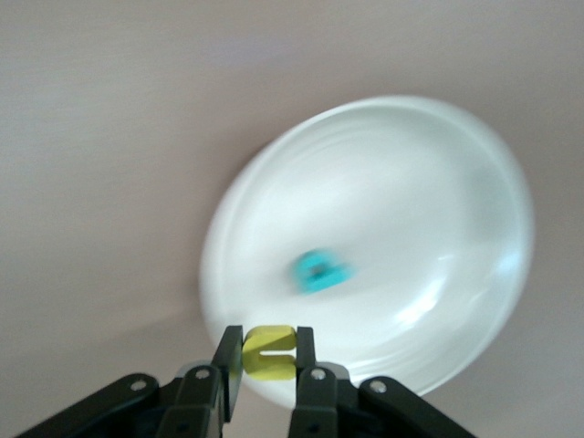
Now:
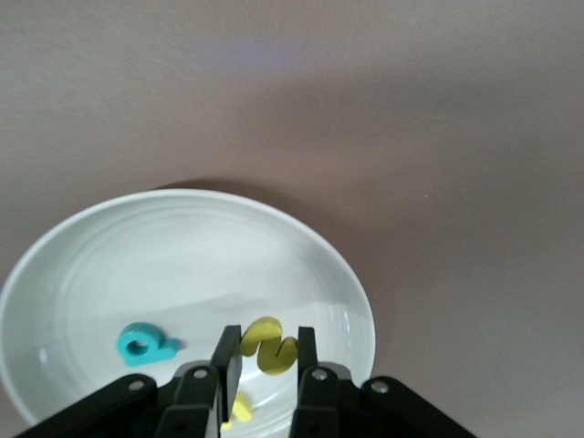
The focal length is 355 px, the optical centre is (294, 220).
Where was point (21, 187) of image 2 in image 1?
[212, 124]
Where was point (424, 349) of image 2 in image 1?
[545, 259]
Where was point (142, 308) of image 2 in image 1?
[315, 236]
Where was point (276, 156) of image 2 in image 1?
[428, 82]
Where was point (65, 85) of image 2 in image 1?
[259, 26]
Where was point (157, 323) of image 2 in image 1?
[326, 250]
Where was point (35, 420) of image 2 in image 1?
hidden
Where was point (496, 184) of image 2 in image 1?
out of view
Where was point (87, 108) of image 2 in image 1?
[276, 46]
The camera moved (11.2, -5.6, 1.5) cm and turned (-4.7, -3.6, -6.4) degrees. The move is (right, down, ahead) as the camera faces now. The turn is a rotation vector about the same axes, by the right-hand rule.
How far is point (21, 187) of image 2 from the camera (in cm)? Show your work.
In image 1: (212, 124)
Lens distortion: small
Without the rotation = (212, 124) rotated by (4.7, 3.6, 6.4) degrees = (246, 86)
Parallax in x = 246 - 21 = 225 px
Pixels from centre = 246 - 294 = -48 px
Depth = (focal length * move right - pixels from centre * move ahead) / parallax = (355 * 11.2 - (-48) * 1.5) / 225 = (3976 - (-72)) / 225 = 4048 / 225 = 18.0 cm
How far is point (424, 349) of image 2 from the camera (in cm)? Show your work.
In image 1: (545, 259)
Lens distortion: small
Without the rotation = (545, 259) rotated by (4.7, 3.6, 6.4) degrees = (573, 261)
Parallax in x = 573 - 424 = 149 px
Pixels from centre = 573 - 294 = 279 px
Depth = (focal length * move right - pixels from centre * move ahead) / parallax = (355 * 11.2 - 279 * 1.5) / 149 = (3976 - 418.5) / 149 = 3557.5 / 149 = 23.9 cm
